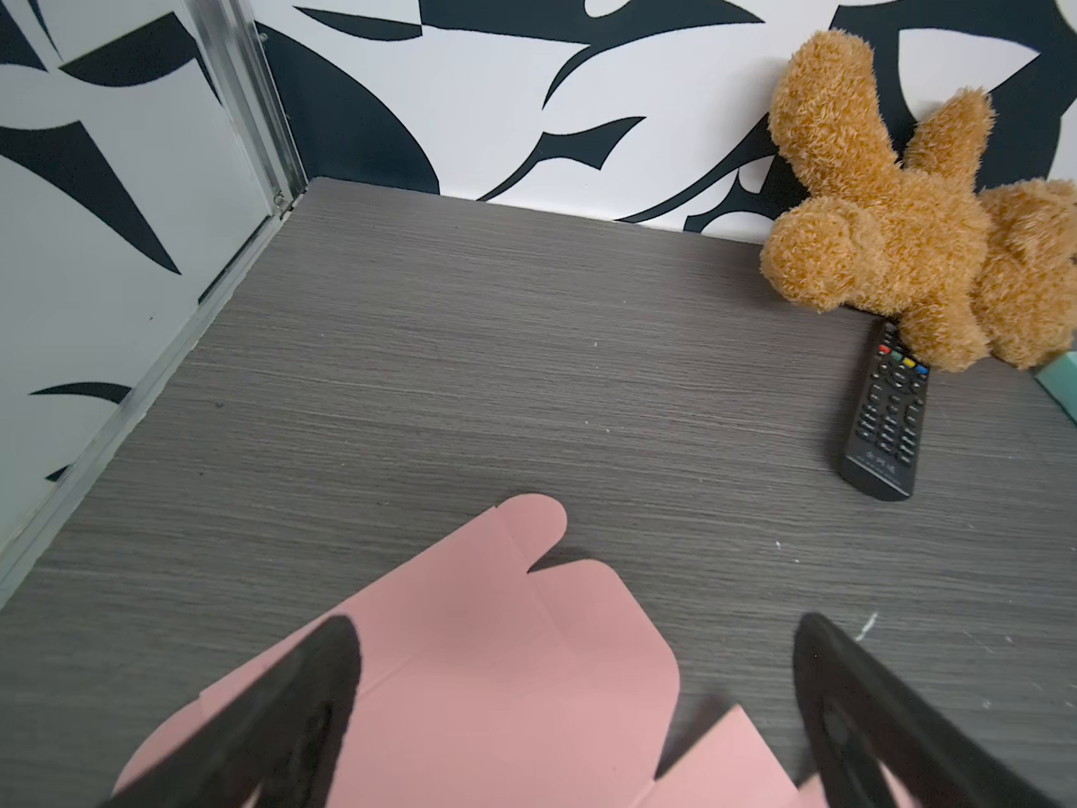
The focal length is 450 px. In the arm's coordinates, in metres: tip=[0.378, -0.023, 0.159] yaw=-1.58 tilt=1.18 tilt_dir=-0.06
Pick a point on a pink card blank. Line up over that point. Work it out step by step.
Pink card blank: at (520, 688)
Going straight down, the gripper lands at: (530, 732)
Gap right in the image ≈ -0.005 m
Gap up in the image ≈ 0.016 m
Image right, in the arm's axes = (cos(yaw), sin(yaw)) = (cos(-1.58), sin(-1.58)) = (-0.009, -1.000)
Image up, in the arm's axes = (-sin(yaw), cos(yaw)) = (1.000, -0.009)
Move = gap right × image right + gap up × image up = -0.005 × (-0.009, -1.000) + 0.016 × (1.000, -0.009) = (0.016, 0.005) m
Target = tip + move = (0.378, -0.023) + (0.016, 0.005) = (0.394, -0.018) m
Distance to move = √(0.016² + 0.005²) = 0.017 m
Lined up already (within 0.02 m)? 0.017 < 0.02, so yes
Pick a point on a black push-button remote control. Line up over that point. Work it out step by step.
Black push-button remote control: at (879, 461)
Going straight down, the gripper lands at: (530, 732)
Gap right in the image ≈ 0.213 m
Gap up in the image ≈ 0.128 m
Image right, in the arm's axes = (cos(yaw), sin(yaw)) = (cos(-1.58), sin(-1.58)) = (-0.009, -1.000)
Image up, in the arm's axes = (-sin(yaw), cos(yaw)) = (1.000, -0.009)
Move = gap right × image right + gap up × image up = 0.213 × (-0.009, -1.000) + 0.128 × (1.000, -0.009) = (0.126, -0.214) m
Target = tip + move = (0.378, -0.023) + (0.126, -0.214) = (0.504, -0.237) m
Distance to move = √(0.126² + (-0.214)²) = 0.248 m
Lined up already (within 0.02 m)? 0.248 ≥ 0.02, so no
